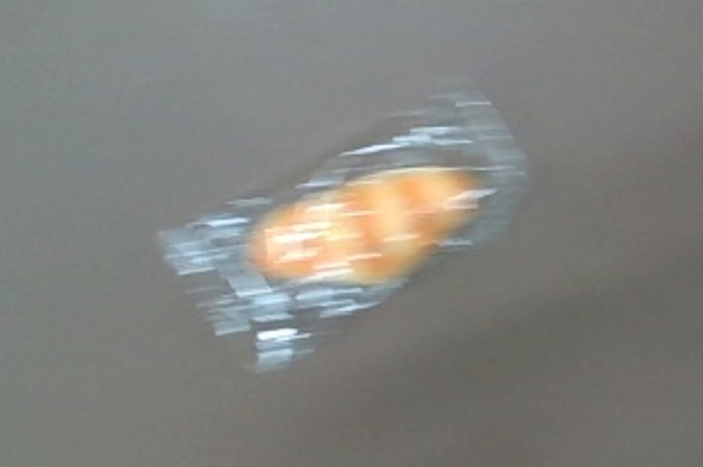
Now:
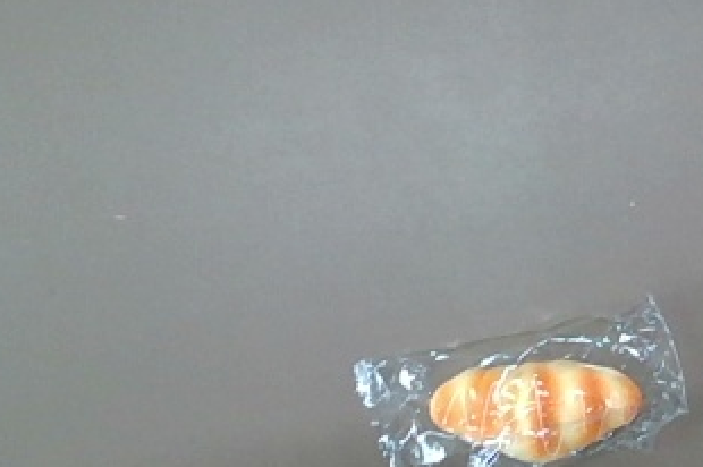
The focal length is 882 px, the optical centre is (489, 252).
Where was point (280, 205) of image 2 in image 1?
[24, 80]
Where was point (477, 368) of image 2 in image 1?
[286, 201]
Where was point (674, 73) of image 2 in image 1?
out of view
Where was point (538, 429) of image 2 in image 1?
[364, 251]
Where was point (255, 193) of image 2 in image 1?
out of view
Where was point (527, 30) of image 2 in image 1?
out of view
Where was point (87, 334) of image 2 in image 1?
out of view
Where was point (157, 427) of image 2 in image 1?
out of view
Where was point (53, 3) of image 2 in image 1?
out of view
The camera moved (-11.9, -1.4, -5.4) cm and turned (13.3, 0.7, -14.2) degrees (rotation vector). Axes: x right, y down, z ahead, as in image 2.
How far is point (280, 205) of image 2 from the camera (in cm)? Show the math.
Match in image 1: (24, 80)
Lens distortion: small
Without the rotation = (24, 80) rotated by (-13.3, -0.7, 14.2) degrees = (56, 178)
Disparity in x = 56 - 280 = -224 px
Pixels from centre = 56 - 489 = -433 px
Depth = (focal length × move right - pixels from centre × move ahead) / disparity = (882 × (-11.9) - (-433) × (-5.4)) / (-224) = (-10495.8 - 2338.2) / (-224) = -12834 / (-224) = 57.3 cm
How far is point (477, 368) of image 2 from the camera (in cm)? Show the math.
Match in image 1: (286, 201)
Lens distortion: small
Without the rotation = (286, 201) rotated by (-13.3, -0.7, 14.2) degrees = (267, 355)
Disparity in x = 267 - 477 = -210 px
Pixels from centre = 267 - 489 = -222 px
Depth = (focal length × move right - pixels from centre × move ahead) / disparity = (882 × (-11.9) - (-222) × (-5.4)) / (-210) = (-10495.8 - 1198.8) / (-210) = -11694.6 / (-210) = 55.7 cm
